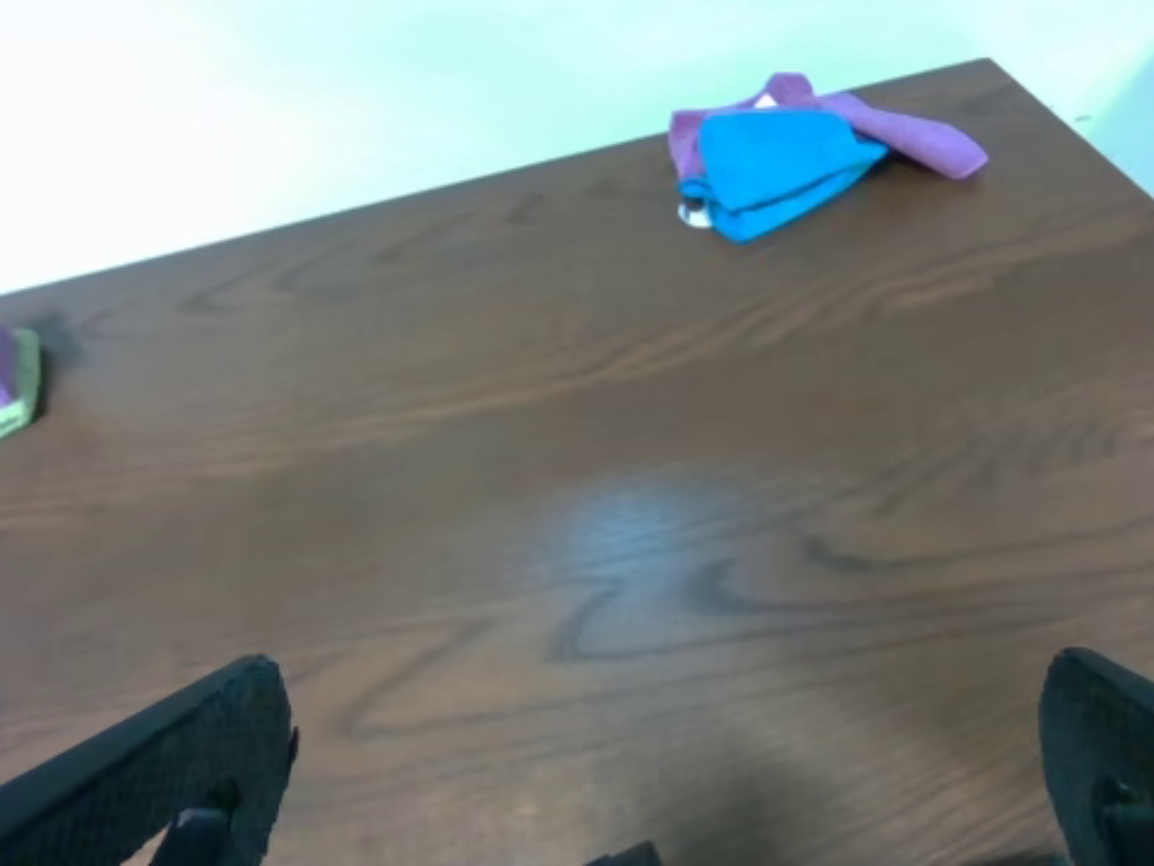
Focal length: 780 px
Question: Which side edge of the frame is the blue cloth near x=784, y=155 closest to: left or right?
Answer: right

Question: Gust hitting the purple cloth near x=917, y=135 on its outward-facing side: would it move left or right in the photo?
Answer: left

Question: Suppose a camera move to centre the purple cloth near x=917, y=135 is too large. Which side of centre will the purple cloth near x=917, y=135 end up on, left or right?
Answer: left

